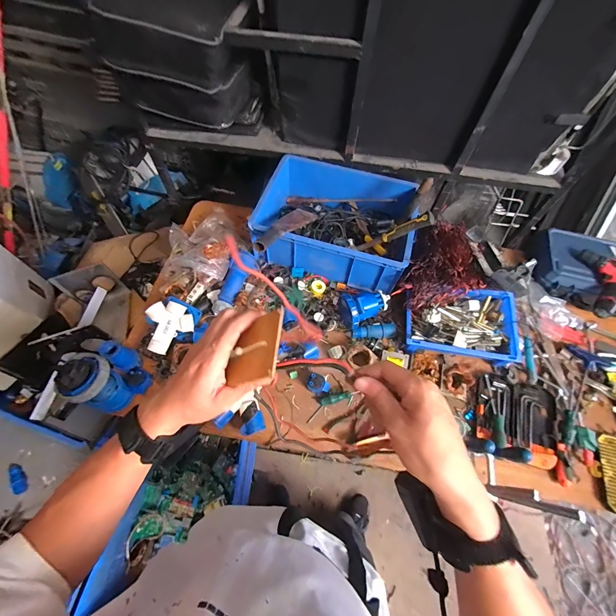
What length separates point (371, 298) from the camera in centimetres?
90.6

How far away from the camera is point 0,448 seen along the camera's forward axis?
137.8 cm

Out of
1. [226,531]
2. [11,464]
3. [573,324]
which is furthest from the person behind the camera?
[11,464]

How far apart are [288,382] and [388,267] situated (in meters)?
0.439

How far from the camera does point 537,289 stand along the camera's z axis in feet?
3.289

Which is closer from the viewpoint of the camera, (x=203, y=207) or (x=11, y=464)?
(x=203, y=207)

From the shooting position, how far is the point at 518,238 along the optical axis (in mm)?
1279

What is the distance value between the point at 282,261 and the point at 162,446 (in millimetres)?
781

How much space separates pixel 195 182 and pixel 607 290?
199.5cm

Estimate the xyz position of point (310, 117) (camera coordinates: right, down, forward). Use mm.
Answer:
(8, -642, 1026)

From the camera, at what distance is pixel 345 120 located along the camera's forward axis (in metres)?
0.962

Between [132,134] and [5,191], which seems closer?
[5,191]

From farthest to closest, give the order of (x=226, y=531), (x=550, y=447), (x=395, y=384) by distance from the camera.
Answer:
1. (x=550, y=447)
2. (x=226, y=531)
3. (x=395, y=384)

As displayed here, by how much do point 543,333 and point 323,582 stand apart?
0.973 meters

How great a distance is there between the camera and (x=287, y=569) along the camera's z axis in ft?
1.214

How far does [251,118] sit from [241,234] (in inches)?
15.47

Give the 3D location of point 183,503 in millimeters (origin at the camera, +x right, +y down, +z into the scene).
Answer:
(-488, 765, 1194)

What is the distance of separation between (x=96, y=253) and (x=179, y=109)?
80.4cm

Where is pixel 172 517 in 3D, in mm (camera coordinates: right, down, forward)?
(-528, 816, 1184)

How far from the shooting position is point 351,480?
1.395m

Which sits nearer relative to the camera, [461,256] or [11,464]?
[461,256]

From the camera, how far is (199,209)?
1.170m

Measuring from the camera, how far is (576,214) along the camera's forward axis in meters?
1.628
